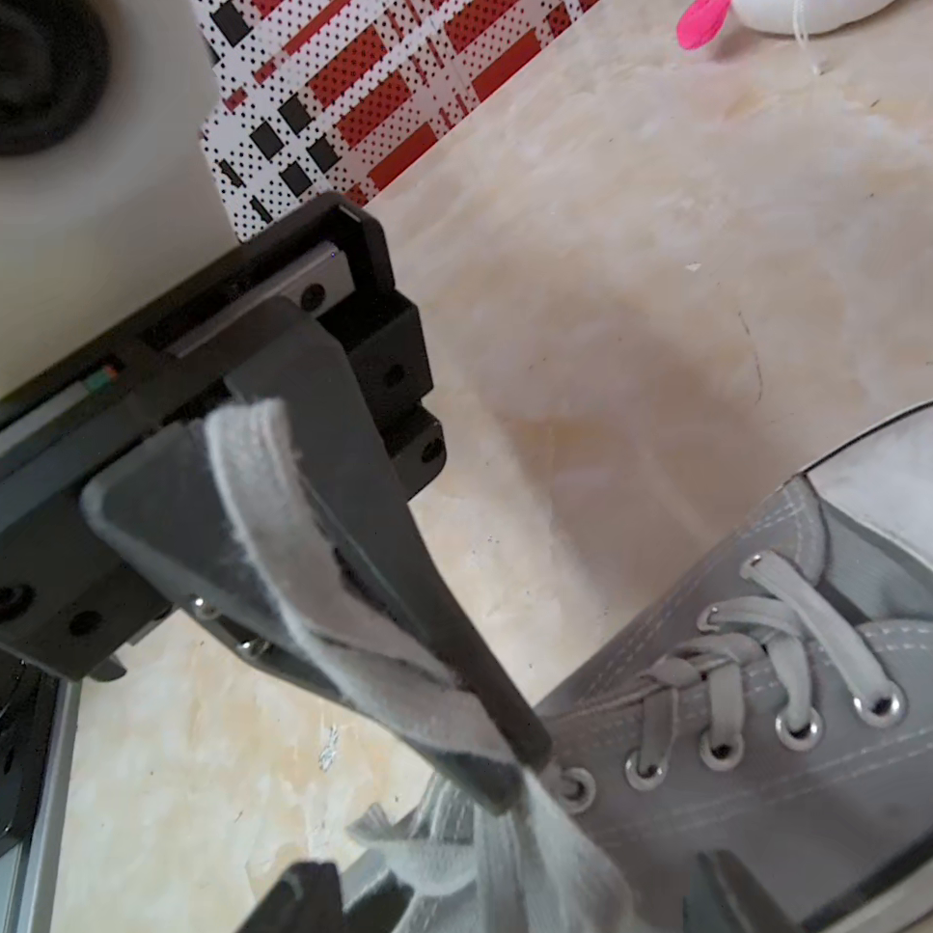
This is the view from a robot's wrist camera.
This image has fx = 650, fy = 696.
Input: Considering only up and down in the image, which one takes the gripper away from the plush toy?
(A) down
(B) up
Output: (A)
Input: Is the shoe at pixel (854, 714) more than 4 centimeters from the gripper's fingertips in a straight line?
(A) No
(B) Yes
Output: (B)
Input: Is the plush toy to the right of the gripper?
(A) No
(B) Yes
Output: (B)
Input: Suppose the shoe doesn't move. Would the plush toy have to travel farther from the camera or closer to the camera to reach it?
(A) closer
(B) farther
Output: (A)
